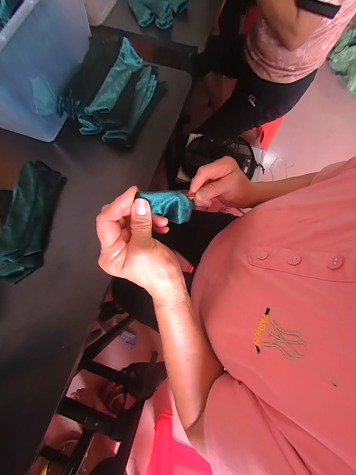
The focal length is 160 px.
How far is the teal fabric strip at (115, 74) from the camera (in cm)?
31.9
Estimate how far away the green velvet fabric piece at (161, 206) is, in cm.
22.2
